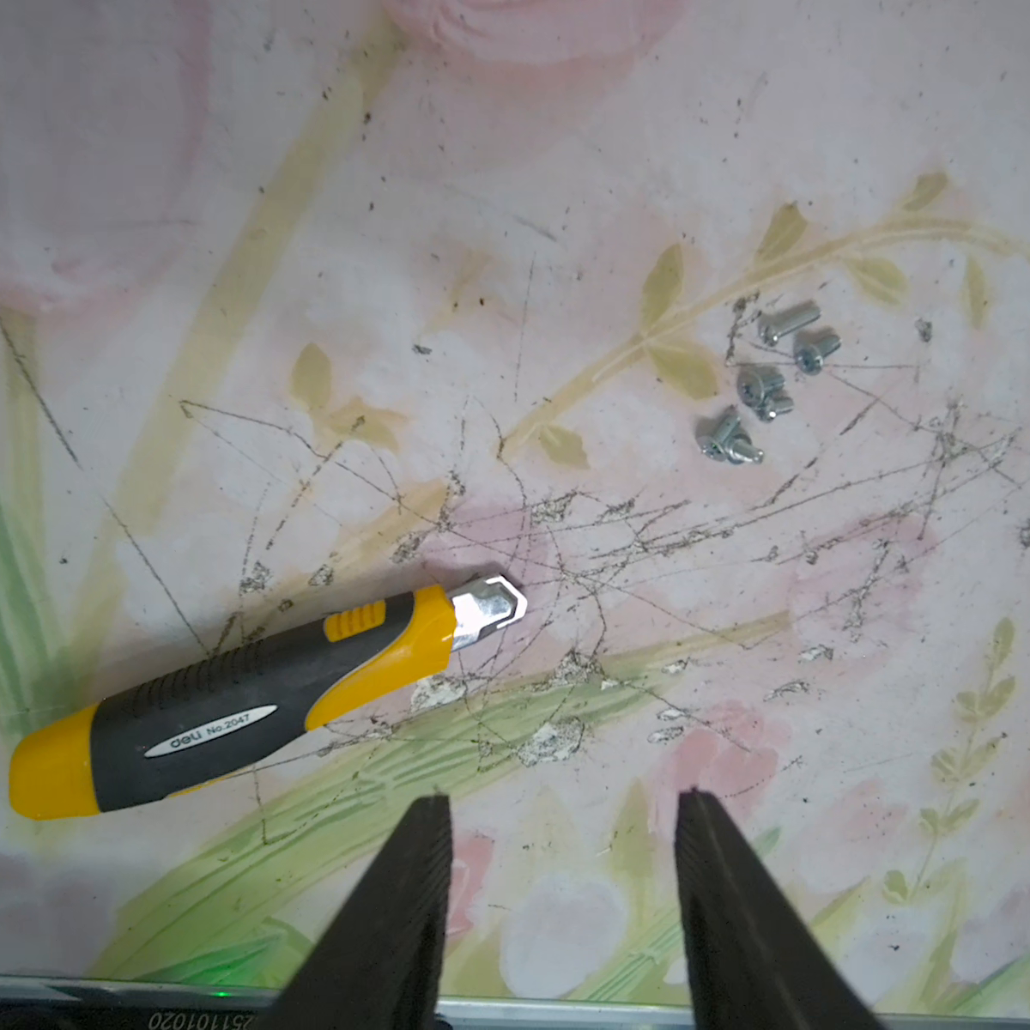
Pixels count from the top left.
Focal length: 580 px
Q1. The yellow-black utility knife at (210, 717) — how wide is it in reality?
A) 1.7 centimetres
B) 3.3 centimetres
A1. B)

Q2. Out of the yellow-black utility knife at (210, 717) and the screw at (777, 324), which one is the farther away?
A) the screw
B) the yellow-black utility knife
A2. A)

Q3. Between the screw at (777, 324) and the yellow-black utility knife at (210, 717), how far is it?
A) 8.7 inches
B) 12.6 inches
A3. A)

